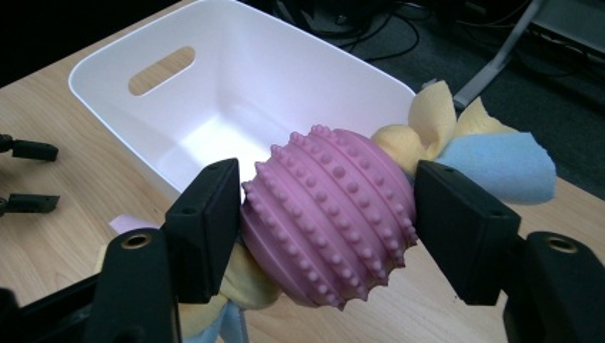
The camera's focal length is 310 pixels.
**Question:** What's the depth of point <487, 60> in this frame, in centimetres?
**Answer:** Around 147.5 centimetres

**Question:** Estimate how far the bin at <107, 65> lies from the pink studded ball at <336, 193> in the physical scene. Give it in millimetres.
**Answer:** Around 286 millimetres

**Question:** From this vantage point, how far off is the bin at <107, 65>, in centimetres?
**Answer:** Around 27.7 centimetres

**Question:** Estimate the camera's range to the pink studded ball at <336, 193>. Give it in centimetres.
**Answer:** Around 8.4 centimetres

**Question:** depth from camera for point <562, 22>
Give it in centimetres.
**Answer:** Around 117.0 centimetres

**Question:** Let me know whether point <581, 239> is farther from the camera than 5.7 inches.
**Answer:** Yes

